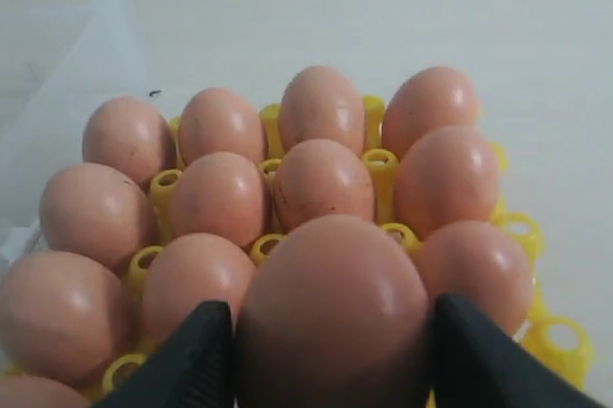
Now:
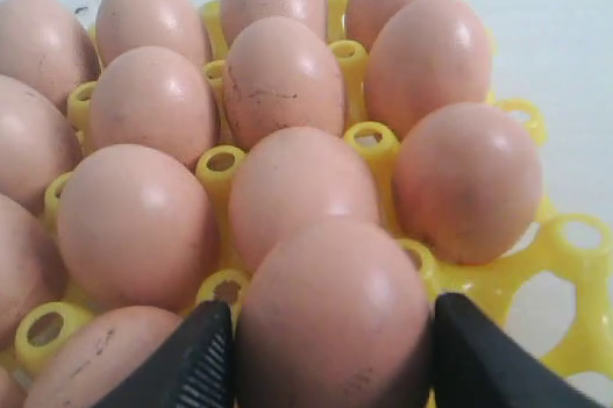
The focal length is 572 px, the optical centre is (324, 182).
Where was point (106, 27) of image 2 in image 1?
[188, 130]
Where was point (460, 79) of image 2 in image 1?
[470, 196]
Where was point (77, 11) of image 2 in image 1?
[151, 93]
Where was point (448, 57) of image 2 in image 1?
[461, 178]
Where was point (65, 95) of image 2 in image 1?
[148, 179]
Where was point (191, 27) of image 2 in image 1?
[254, 132]
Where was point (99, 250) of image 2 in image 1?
[174, 317]
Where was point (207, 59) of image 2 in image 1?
[264, 156]
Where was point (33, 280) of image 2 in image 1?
[117, 335]
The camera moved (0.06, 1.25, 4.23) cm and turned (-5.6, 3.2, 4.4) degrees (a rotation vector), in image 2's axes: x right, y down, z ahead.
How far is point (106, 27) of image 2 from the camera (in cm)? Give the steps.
Match in image 1: (188, 130)
Lens distortion: small
With the camera's turn undone = (188, 130) rotated by (5.6, -3.2, -4.4) degrees = (146, 84)
Shift in y = 84 - 27 = 57 px
Pixels from centre = 84 - 182 = -98 px
Depth = (focal length · move down - pixels from centre · move ahead) / shift = (572 · 1.25 - (-98) · 4.23) / 57 = (715 - (-414.54)) / 57 = 1129.54 / 57 = 19.8 cm
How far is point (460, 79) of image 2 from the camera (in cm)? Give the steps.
Match in image 1: (470, 196)
Lens distortion: small
With the camera's turn undone = (470, 196) rotated by (5.6, -3.2, -4.4) degrees = (435, 130)
Shift in y = 130 - 79 = 51 px
Pixels from centre = 130 - 182 = -52 px
Depth = (focal length · move down - pixels from centre · move ahead) / shift = (572 · 1.25 - (-52) · 4.23) / 51 = (715 - (-219.96)) / 51 = 934.96 / 51 = 18.3 cm
